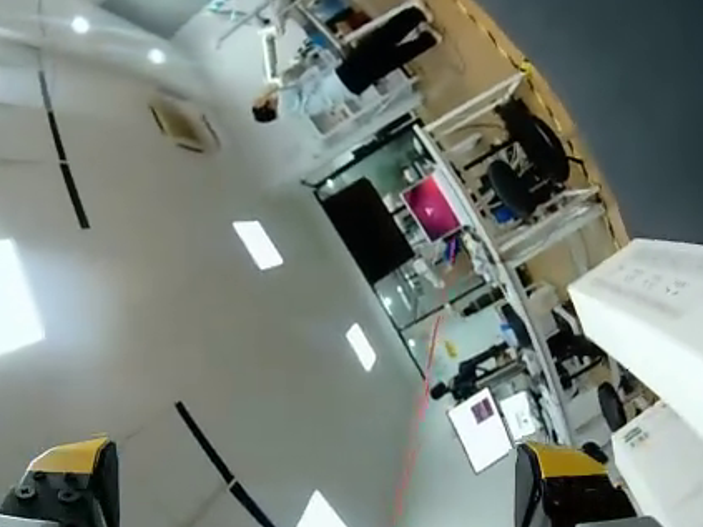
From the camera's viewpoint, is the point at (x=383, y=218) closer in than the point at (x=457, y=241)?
Yes.

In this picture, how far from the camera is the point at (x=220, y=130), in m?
4.47 metres.

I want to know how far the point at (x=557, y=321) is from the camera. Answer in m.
3.03 metres.

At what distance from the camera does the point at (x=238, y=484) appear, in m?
1.78 metres.

